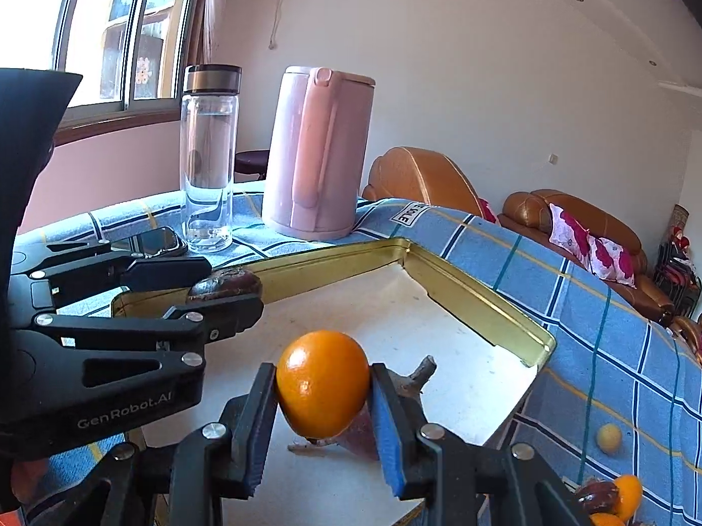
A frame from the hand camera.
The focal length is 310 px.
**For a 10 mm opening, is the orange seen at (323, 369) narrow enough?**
Nope

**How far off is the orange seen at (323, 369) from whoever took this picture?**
100 mm

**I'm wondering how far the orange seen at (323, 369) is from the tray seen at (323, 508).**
88 mm

